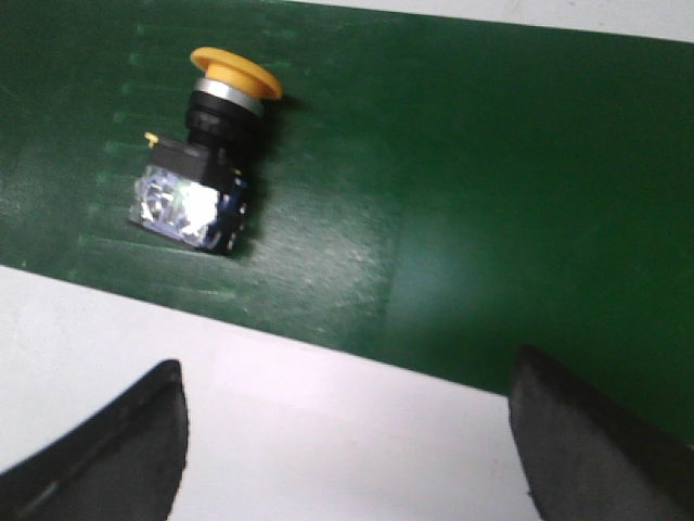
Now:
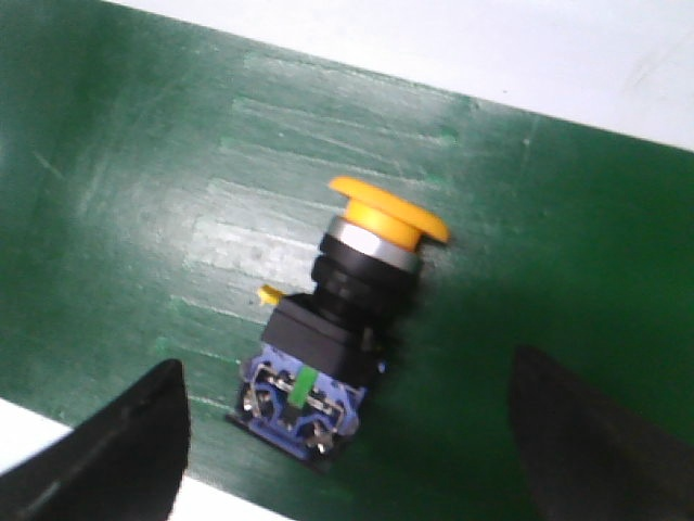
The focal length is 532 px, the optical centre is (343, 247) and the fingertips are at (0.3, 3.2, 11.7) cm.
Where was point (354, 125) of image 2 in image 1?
[221, 32]
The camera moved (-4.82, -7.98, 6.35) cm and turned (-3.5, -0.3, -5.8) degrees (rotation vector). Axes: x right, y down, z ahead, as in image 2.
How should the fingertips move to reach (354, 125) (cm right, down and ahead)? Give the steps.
Same point in image 1: (221, 32)
Lens distortion: small
With the camera's turn undone = (221, 32) rotated by (3.5, 0.3, 5.8) degrees = (245, -18)
Parallax in y = -18 − 125 = -143 px
Pixels from centre = -18 − 247 = -265 px
Depth = (focal length × move down − pixels from centre × move ahead) / parallax = (532 × (-7.98) − (-265) × 6.35) / (-143) = (-4245.36 − (-1682.75)) / (-143) = -2562.61 / (-143) = 17.9 cm
Right of the camera = (x − centre x) × depth / focal length = (354 − 343) × 17.9 / 532 = 0.4 cm
Down from the camera = (y − centre y) × depth / focal length = (125 − 247) × 17.9 / 532 = -4.1 cm
Offset = (right, down, depth) − fingertips = (0.4, -4.1, 17.9) − (0.3, 3.2, 11.7) = (0.1, -7.3, 6.2) cm
If I closed now, would that point be between the fingertips? no
